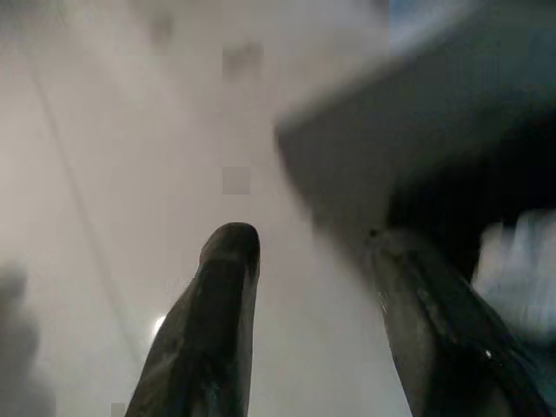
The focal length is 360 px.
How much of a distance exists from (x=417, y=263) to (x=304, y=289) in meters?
0.751

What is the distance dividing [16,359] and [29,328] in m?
0.070

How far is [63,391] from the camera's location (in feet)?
2.594

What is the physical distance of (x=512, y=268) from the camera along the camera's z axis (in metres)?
0.314

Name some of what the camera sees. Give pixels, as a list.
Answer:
- ottoman (365, 130)

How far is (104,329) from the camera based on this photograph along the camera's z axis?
825mm

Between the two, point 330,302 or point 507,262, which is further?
point 330,302

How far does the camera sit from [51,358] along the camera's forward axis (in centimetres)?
82.5

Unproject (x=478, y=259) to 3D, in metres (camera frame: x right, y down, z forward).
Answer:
(0.193, 0.049, 0.344)

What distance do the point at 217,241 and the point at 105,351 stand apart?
868 millimetres

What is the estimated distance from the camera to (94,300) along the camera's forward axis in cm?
86.4

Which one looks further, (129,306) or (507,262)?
(129,306)

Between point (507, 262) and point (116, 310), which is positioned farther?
point (116, 310)

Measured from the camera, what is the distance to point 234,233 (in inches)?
3.87

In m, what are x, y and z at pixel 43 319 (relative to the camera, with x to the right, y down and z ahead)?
(-0.595, 0.274, 0.870)

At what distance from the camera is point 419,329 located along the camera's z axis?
6.7cm

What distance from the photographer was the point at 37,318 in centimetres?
87.5

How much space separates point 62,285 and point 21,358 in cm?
18.3
